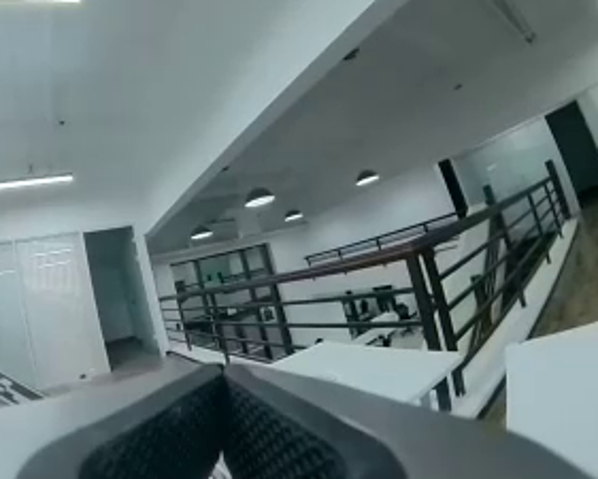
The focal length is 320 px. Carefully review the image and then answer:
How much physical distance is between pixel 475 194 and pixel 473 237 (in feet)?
6.967

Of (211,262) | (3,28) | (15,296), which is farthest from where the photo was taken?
(211,262)

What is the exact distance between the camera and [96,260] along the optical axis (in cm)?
513.8

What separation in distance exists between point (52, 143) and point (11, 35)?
225.6cm

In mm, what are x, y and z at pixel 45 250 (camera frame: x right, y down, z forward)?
(-3841, 277, 3946)

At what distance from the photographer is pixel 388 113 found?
6.175 meters

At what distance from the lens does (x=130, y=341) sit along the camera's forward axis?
5.361 m

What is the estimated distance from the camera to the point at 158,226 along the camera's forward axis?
469.5cm

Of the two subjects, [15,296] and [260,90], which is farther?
[15,296]

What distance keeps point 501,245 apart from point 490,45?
11.329 feet

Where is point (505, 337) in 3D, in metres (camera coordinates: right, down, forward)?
(1.465, 0.702, 2.155)

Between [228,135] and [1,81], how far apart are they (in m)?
2.689

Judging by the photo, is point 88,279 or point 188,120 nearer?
point 188,120

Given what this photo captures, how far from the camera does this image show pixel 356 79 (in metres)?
4.578

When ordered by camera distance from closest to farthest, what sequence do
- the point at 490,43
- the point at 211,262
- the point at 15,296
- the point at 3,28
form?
the point at 3,28
the point at 15,296
the point at 490,43
the point at 211,262

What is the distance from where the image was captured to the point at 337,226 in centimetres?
844.2

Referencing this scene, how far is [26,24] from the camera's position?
69.19 inches

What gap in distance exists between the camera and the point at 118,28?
7.658 feet

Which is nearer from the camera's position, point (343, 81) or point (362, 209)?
point (343, 81)

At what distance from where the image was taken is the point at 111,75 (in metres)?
2.939

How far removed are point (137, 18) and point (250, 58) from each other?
138.1cm

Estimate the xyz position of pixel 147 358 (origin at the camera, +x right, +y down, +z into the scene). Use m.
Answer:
(-2.372, 2.027, 4.737)

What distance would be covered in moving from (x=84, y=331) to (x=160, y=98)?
366.1 centimetres
